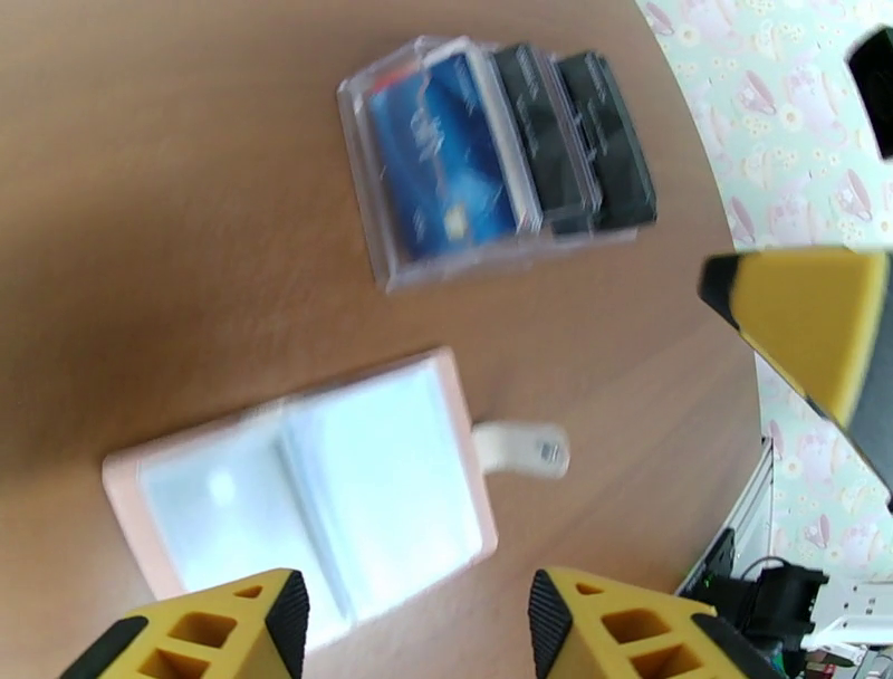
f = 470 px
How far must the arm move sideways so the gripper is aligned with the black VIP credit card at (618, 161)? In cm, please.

right: 9.0 cm

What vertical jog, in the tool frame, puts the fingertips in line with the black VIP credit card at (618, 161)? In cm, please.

up: 7.4 cm

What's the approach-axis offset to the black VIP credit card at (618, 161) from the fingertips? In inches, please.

about 6.2 in

